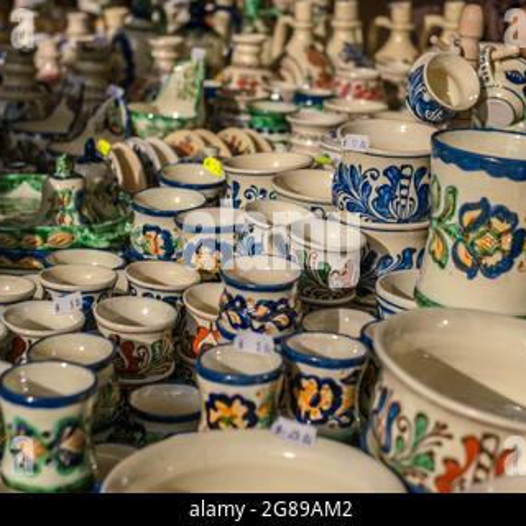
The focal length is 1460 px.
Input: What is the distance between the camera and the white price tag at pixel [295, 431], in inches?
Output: 33.2 inches
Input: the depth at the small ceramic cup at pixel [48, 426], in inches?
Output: 33.3 inches
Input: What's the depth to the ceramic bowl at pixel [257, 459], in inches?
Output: 33.2 inches
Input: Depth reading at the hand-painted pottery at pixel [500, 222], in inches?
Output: 36.8 inches
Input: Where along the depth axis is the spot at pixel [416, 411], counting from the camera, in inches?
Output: 32.3 inches
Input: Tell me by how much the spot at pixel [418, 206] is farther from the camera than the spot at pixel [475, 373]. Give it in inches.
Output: 6.6 inches
